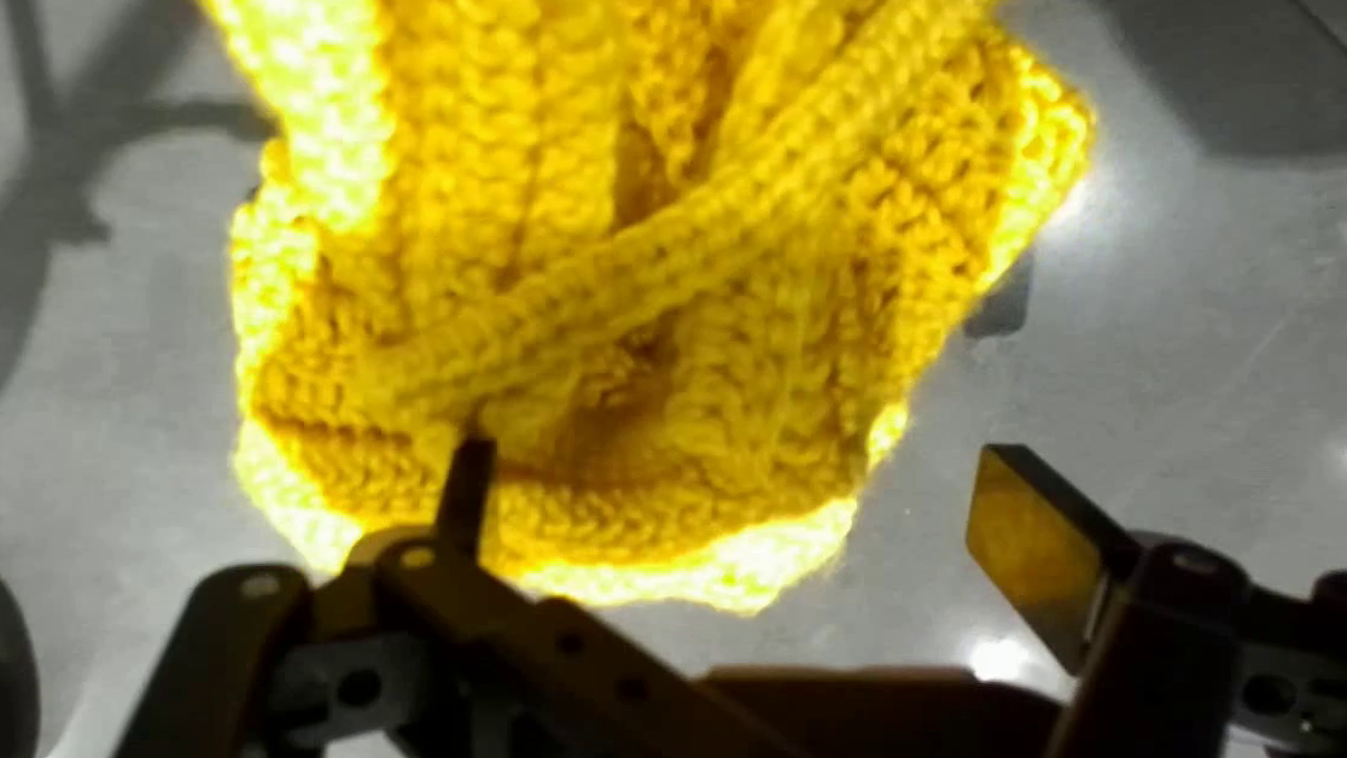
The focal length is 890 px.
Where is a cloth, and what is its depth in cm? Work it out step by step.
Location: (550, 262)
Endpoints: (229, 281), (998, 281)
Size in the image = 998 - 229 = 769 px
Actual size ≈ 13.3 cm
Depth = focal length · actual size / size in the image = 890 · 13.3 / 769 = 15.4 cm
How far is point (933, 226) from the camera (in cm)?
14.9
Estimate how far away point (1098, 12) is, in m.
0.20
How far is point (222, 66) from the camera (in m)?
0.18
